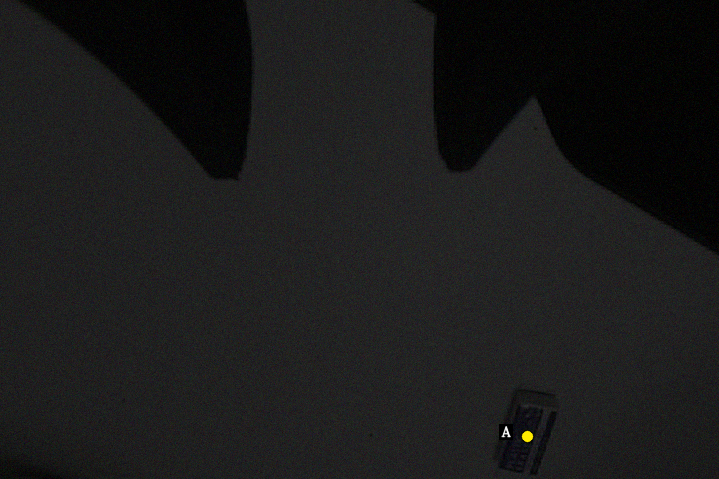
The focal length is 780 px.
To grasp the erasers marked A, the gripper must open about 2.2 cm.
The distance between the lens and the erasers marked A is 38.5 cm.
